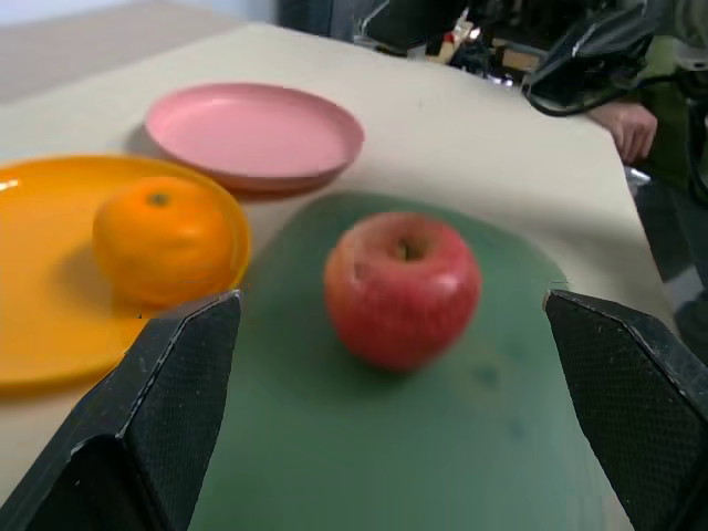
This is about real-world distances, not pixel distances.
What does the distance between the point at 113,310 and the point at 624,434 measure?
0.238 m

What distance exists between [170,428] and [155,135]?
0.354 metres

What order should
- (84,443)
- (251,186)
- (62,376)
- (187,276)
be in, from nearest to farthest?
1. (84,443)
2. (62,376)
3. (187,276)
4. (251,186)

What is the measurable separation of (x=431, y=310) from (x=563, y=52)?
110 millimetres

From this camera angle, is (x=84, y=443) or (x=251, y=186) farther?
(x=251, y=186)

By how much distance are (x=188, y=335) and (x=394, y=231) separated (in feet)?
0.503

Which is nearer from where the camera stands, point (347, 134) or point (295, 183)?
point (295, 183)

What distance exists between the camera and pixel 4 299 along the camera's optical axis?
0.228 m

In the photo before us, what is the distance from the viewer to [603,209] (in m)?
0.409

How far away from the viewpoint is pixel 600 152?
1.855 feet

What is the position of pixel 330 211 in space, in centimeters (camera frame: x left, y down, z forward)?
(1.9, -4.4, 34.1)

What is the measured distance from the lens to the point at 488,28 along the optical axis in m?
0.204

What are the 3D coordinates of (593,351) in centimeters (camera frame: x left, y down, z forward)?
(-4.5, 1.6, 8.1)

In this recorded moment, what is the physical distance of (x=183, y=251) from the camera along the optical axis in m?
0.227

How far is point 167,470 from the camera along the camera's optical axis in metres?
0.064

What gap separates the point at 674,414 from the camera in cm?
6.1

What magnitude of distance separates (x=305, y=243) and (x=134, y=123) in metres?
0.238

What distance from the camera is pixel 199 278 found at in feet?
0.776

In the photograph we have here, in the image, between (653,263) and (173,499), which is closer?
(173,499)

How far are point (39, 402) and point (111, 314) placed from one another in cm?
5.2

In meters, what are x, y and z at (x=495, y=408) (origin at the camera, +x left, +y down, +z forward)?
(-0.071, 0.072, 0.219)

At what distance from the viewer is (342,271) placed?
201mm

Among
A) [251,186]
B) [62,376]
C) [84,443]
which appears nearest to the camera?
[84,443]
